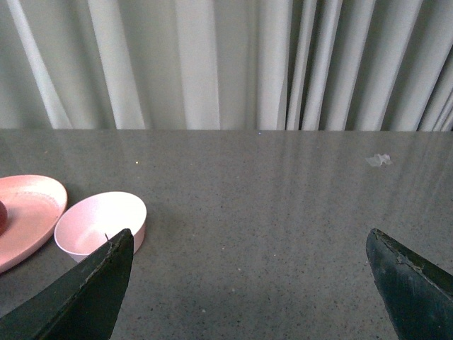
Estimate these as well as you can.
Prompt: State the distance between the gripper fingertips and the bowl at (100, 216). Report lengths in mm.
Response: 384

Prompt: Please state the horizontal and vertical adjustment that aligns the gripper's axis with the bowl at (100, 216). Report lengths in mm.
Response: 201 left / 200 down

